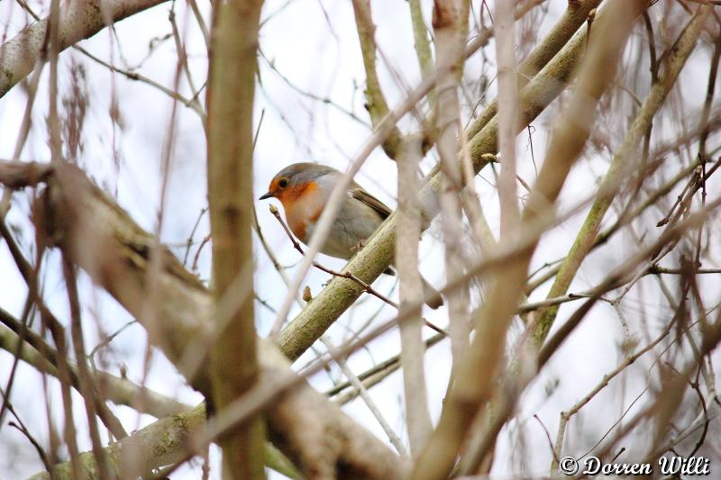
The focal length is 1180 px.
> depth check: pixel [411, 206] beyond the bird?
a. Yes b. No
b
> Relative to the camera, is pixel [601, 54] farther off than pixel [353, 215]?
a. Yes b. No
b
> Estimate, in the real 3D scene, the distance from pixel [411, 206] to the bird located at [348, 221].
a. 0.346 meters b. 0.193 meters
a
